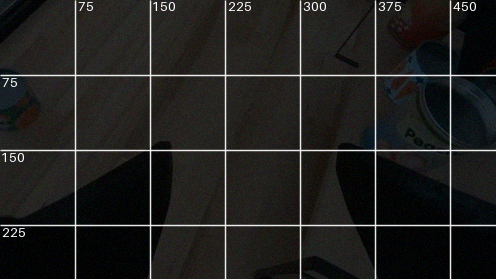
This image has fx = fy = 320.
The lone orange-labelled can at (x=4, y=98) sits 410 mm from the gripper's fingertips.
